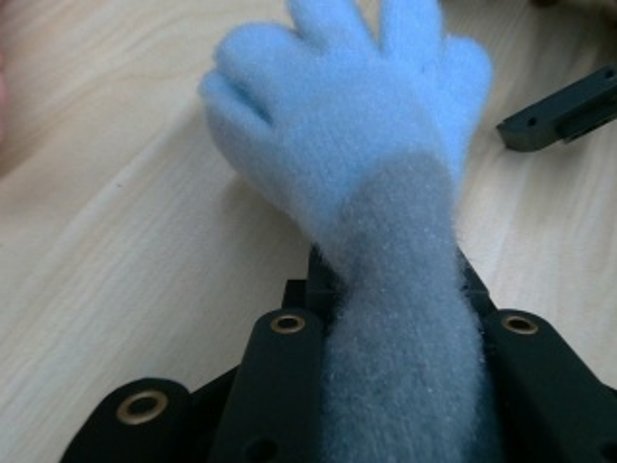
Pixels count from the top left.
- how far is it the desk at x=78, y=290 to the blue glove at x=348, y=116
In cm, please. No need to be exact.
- 9 cm
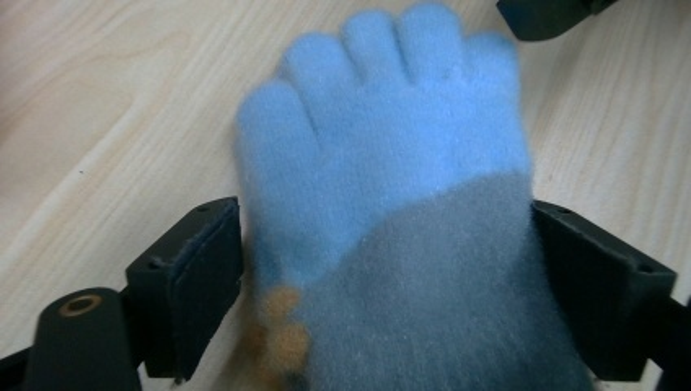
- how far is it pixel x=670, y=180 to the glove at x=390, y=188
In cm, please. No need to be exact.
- 11 cm
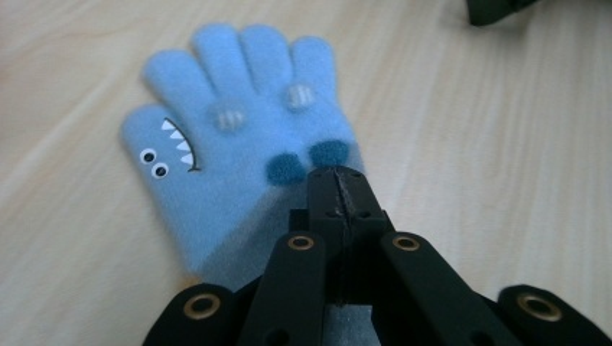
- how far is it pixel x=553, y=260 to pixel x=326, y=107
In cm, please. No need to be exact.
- 11 cm
